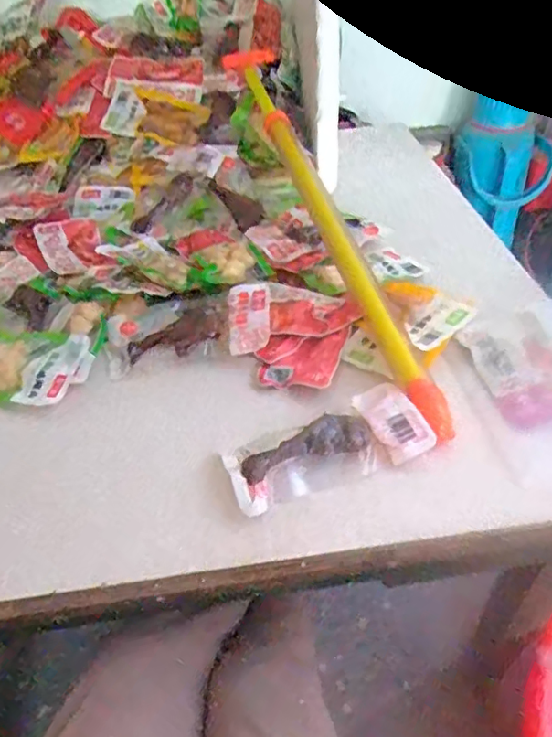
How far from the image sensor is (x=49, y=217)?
0.703 meters

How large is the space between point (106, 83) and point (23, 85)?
0.379ft

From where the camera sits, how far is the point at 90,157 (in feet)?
2.432

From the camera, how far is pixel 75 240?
0.679m

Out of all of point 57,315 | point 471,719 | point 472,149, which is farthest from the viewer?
point 472,149

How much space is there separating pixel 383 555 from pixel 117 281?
0.381 m

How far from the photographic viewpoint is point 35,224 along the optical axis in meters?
0.689

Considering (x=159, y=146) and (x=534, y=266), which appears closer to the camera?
(x=159, y=146)

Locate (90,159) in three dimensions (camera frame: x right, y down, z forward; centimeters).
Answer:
(-24.7, -27.7, 74.0)

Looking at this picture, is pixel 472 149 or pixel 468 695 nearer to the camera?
pixel 468 695

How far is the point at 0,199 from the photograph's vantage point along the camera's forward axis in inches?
28.38

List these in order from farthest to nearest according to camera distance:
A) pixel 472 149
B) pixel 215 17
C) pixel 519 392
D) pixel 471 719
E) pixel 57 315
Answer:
pixel 472 149 → pixel 215 17 → pixel 471 719 → pixel 57 315 → pixel 519 392

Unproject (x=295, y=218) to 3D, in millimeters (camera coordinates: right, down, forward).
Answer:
(24, -185, 691)

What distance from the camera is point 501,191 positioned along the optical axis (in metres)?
1.093

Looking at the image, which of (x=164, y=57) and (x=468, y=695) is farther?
(x=164, y=57)

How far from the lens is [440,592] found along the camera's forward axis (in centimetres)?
78.8

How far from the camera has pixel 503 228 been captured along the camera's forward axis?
44.74 inches

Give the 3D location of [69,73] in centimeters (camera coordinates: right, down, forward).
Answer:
(-28.9, -41.2, 78.0)

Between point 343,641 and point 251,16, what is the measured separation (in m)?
0.886

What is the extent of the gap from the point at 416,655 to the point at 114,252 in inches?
25.53

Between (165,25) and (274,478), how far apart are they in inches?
28.44

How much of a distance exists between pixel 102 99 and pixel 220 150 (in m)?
0.187

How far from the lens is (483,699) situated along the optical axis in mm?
708
